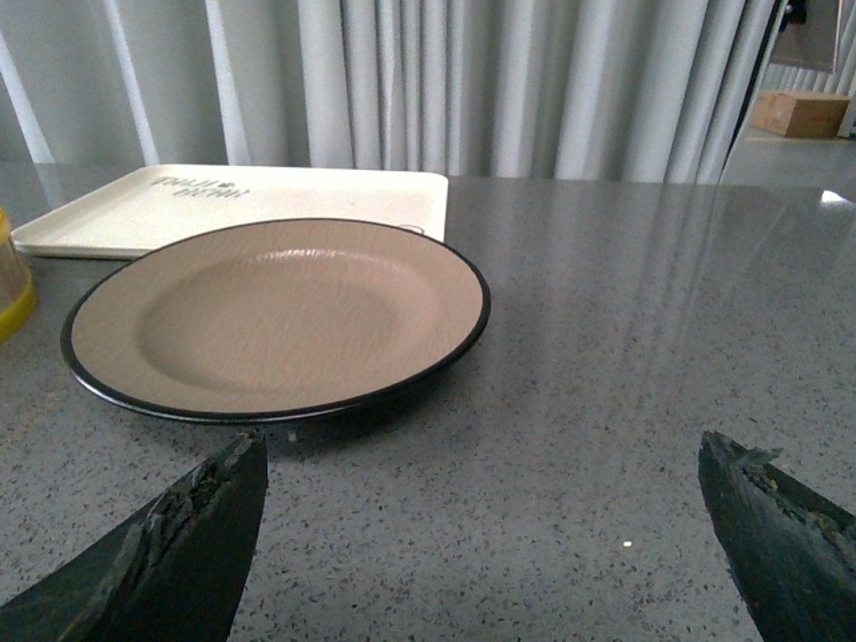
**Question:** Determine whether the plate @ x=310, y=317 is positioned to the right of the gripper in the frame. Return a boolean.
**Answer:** False

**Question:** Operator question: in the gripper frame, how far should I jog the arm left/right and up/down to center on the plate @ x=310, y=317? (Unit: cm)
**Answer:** 8.3 centimetres to the left, 9.4 centimetres down

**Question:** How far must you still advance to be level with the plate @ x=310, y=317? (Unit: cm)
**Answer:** About 21.8 centimetres

